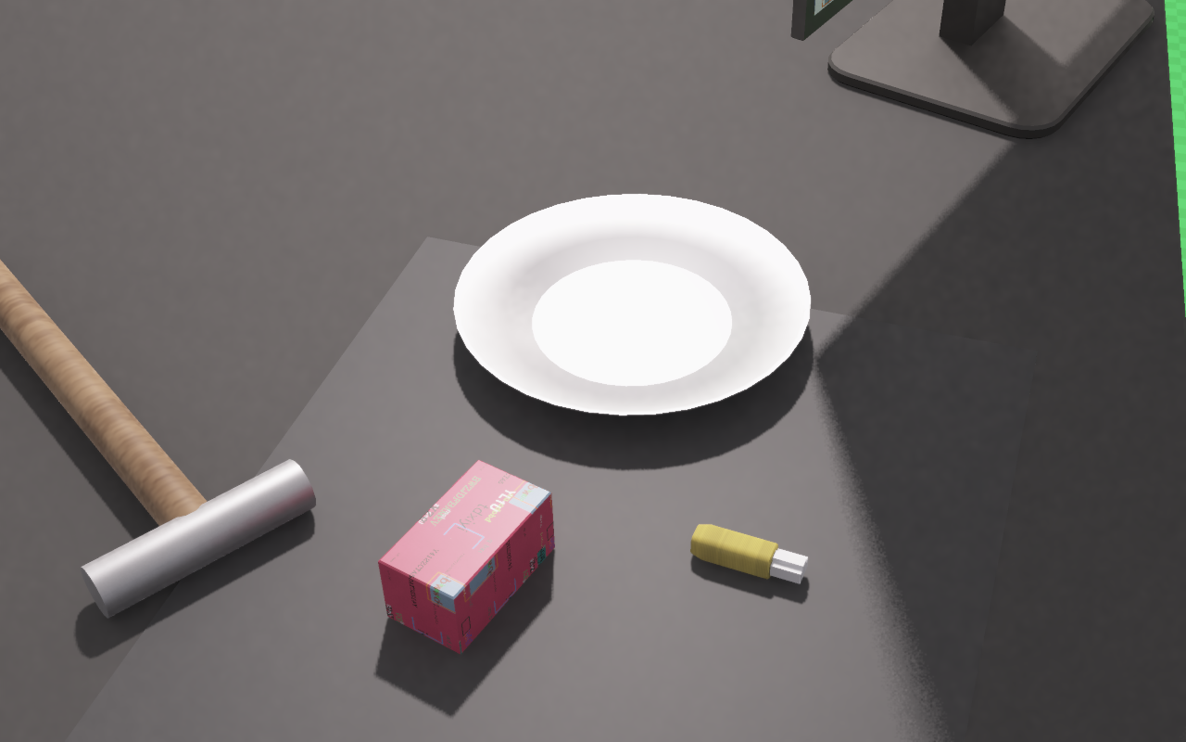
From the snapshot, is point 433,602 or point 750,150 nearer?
point 433,602

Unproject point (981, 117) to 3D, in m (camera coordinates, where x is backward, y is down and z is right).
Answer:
(-0.995, -0.168, 0.257)

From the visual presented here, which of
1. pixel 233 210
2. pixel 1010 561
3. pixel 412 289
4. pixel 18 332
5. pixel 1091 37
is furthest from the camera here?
pixel 1091 37

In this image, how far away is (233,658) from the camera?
67.9cm

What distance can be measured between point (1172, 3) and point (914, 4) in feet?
4.93

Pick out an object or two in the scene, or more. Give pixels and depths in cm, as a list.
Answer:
- plug (747, 554): 70.1 cm
- box (468, 556): 67.1 cm

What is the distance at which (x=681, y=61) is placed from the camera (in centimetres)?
107.8

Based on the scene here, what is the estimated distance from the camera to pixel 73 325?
866 millimetres

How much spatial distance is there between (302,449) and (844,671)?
0.989 ft

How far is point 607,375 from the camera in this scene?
32.07 inches

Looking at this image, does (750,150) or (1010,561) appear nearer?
(1010,561)

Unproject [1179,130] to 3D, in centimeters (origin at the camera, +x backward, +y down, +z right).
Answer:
(-212.6, -34.0, 83.0)

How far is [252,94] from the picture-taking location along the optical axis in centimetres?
105.8

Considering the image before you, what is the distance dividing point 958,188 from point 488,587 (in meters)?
0.44

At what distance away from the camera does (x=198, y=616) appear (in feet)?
2.29

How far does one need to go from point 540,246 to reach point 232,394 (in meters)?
0.20

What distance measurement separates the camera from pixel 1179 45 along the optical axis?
90.79 inches

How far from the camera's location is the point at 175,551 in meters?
0.70
